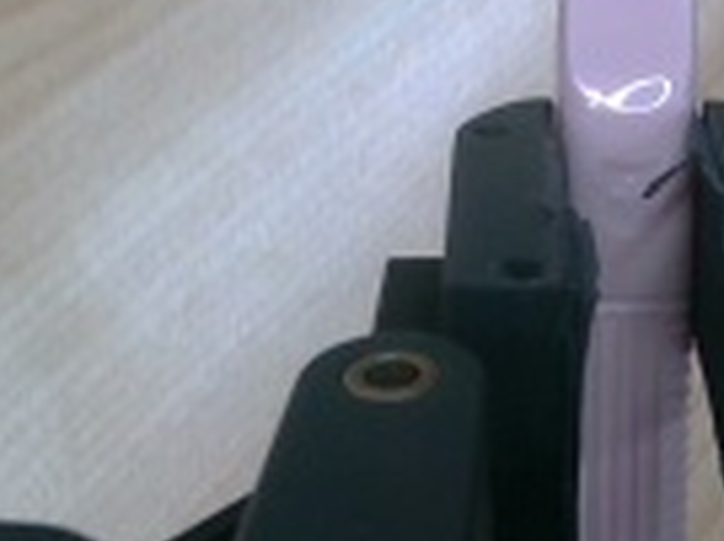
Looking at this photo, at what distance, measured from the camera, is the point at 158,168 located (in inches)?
8.45

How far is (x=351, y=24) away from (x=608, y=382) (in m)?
0.131

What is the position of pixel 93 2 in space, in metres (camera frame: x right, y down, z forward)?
(-0.048, -0.049, 0.219)

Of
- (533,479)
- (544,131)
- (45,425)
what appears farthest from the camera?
(45,425)

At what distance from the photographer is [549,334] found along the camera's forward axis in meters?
0.080

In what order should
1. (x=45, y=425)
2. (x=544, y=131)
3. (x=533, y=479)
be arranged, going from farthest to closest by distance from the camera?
1. (x=45, y=425)
2. (x=544, y=131)
3. (x=533, y=479)

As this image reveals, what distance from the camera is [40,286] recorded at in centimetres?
21.3

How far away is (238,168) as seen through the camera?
214 mm

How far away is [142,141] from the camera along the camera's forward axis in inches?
8.49

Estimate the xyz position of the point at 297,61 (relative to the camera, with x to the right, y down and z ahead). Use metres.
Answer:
(-0.011, -0.038, 0.216)

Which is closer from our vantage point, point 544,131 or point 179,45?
point 544,131

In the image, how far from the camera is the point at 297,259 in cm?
21.2

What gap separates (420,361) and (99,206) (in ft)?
0.477

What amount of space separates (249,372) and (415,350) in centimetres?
13.2

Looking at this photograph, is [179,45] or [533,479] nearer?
[533,479]

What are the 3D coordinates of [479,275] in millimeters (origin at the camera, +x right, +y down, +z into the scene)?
(8, 0, 82)

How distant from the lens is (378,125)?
0.702 ft

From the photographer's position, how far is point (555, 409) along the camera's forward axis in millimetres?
82

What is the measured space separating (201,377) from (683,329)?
4.87 inches

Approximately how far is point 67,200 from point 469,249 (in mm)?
142

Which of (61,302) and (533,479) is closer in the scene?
(533,479)

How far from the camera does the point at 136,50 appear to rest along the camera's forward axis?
218 millimetres

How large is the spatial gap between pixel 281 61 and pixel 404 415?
15.1 centimetres
